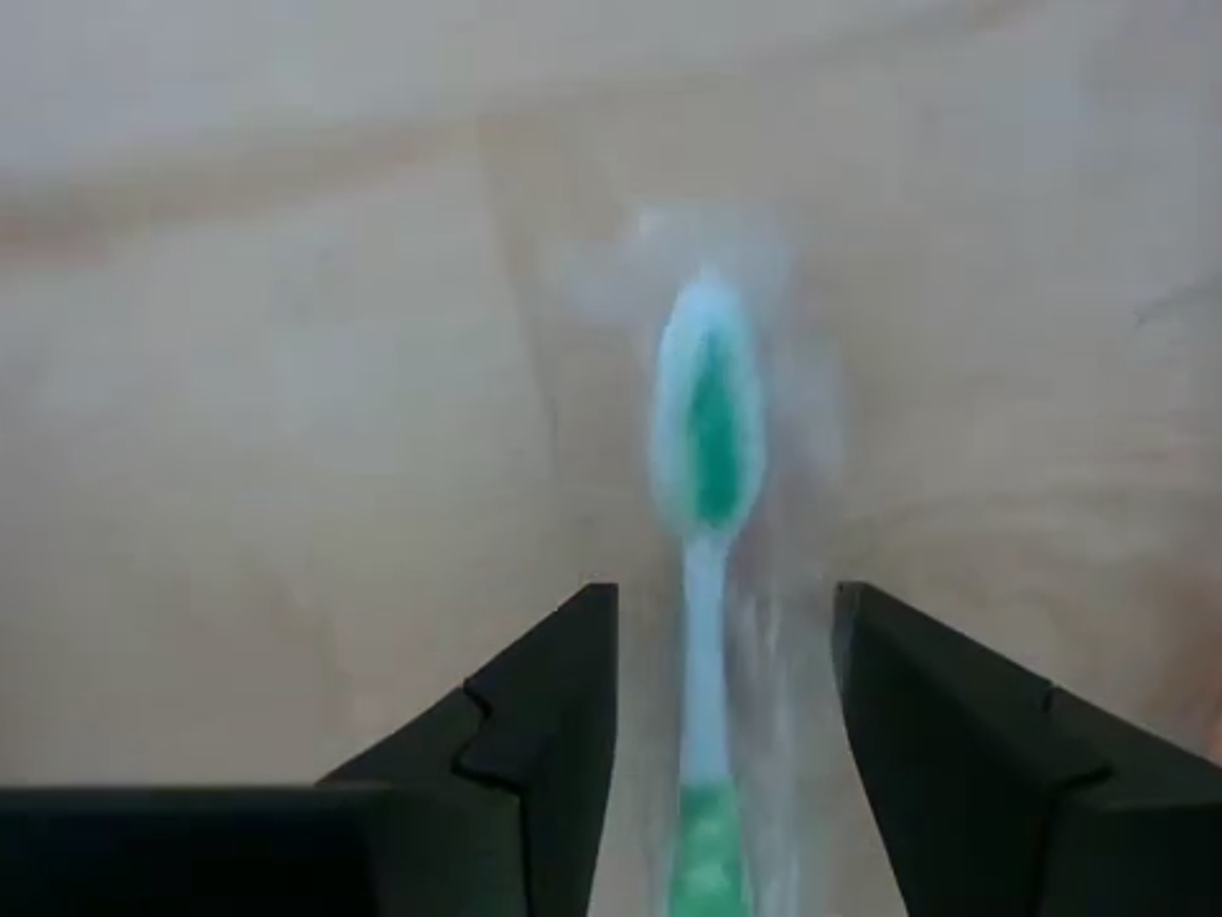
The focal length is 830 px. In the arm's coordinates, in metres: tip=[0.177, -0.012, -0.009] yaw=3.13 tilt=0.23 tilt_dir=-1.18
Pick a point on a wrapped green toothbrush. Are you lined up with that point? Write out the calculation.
Wrapped green toothbrush: at (706, 459)
Where the gripper would land: (722, 606)
Offset right in the image ≈ -0.002 m
Offset up in the image ≈ 0.020 m
Image right, in the arm's axes = (cos(yaw), sin(yaw)) = (cos(3.13), sin(3.13)) = (-1.000, 0.012)
Image up, in the arm's axes = (-sin(yaw), cos(yaw)) = (-0.012, -1.000)
Move = offset right * image right + offset up * image up = -0.002 * (-1.000, 0.012) + 0.020 * (-0.012, -1.000) = (0.002, -0.020) m
New position = tip + move = (0.177, -0.012) + (0.002, -0.020) = (0.179, -0.032) m
Length of the move = sqrt(0.002^2 + (-0.020)^2) = 0.02010 m
Lined up (within 0.02 m)? 0.02010 >= 0.02, so no
